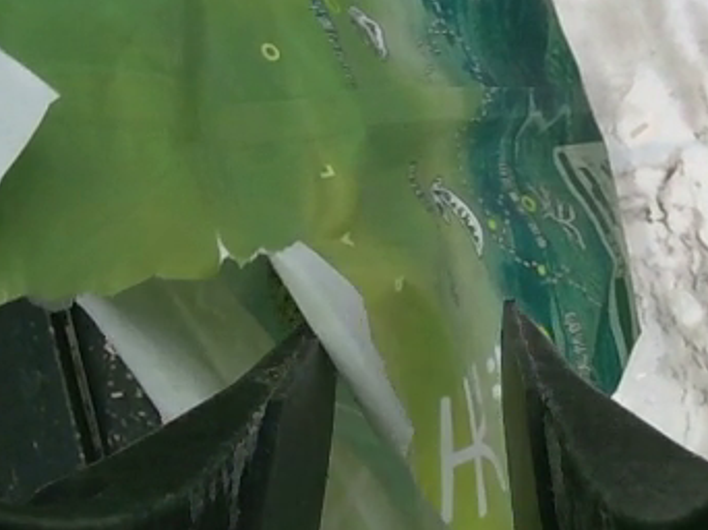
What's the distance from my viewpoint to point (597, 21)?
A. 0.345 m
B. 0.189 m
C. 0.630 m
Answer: A
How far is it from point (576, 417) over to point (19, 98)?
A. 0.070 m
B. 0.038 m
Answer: A
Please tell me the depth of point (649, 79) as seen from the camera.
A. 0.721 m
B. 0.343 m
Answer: B
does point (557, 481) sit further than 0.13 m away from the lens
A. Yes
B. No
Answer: B
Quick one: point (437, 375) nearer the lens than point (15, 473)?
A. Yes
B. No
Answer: A
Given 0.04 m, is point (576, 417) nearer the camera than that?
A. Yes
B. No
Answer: B
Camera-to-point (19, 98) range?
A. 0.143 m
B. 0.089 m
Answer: B
